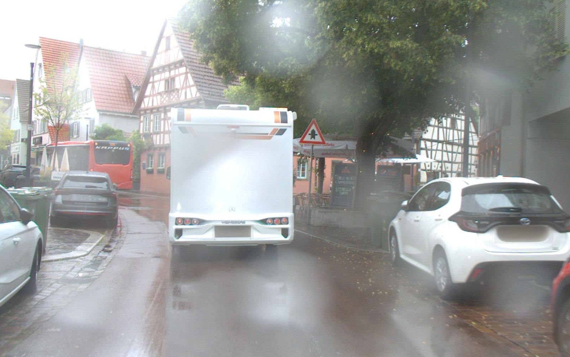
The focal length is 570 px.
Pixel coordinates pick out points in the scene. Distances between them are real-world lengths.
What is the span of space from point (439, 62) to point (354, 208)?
210 inches

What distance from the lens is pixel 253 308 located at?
975cm

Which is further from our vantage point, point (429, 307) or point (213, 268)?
point (213, 268)

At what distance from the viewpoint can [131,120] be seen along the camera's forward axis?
47685 millimetres

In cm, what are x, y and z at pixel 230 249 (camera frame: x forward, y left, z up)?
(989, 94, -116)

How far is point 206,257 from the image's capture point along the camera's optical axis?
32.4ft

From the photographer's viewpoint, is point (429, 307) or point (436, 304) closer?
point (436, 304)

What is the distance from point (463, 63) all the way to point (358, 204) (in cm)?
574

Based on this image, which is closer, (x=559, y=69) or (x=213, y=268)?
(x=213, y=268)

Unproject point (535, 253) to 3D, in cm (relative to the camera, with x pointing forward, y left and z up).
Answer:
(677, -295, -84)

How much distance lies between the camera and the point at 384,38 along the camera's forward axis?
1076cm

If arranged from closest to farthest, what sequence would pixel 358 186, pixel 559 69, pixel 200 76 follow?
1. pixel 559 69
2. pixel 358 186
3. pixel 200 76

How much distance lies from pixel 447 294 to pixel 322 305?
34.4 feet

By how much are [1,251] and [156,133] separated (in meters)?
33.8

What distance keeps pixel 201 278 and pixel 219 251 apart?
541 mm

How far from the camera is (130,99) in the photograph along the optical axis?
48256 millimetres

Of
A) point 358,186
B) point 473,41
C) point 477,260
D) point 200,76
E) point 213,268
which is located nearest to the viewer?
point 477,260

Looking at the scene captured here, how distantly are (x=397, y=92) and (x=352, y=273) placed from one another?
6.64m

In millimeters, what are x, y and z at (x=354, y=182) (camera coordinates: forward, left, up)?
(16791, -2029, -127)

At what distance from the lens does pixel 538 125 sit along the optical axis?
1699cm

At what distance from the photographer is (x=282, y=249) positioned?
10.0 meters

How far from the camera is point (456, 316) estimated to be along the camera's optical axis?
6.38m

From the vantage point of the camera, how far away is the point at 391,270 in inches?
364
